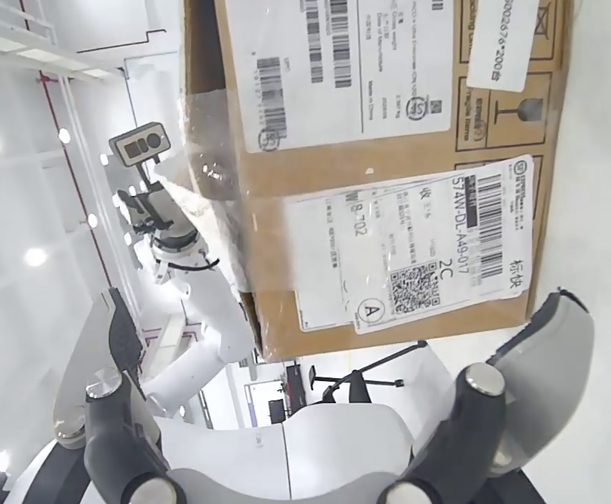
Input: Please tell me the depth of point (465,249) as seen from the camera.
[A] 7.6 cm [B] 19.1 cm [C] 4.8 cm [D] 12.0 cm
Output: B
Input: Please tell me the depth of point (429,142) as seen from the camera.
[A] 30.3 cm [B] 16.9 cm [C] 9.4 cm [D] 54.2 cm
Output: B
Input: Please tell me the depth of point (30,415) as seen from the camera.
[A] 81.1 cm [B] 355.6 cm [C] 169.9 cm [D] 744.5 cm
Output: B
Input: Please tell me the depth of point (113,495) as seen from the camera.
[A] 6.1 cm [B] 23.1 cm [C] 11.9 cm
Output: A
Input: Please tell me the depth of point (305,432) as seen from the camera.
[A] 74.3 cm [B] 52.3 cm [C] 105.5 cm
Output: B
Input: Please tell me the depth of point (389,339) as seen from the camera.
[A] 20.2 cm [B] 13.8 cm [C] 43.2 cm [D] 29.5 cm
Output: A
